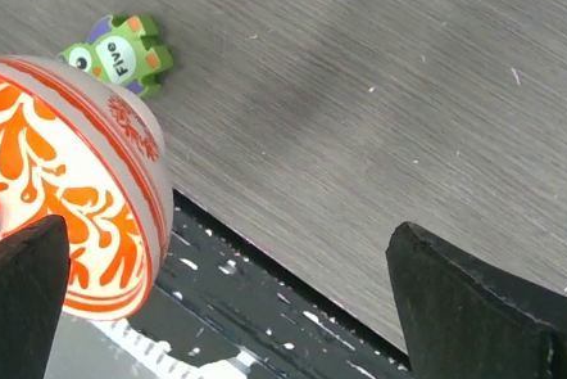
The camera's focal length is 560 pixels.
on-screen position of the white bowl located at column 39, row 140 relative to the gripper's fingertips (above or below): Above.
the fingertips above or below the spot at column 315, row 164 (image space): Below.
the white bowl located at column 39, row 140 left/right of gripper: Left.
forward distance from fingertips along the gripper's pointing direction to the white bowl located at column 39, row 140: 81 millimeters.
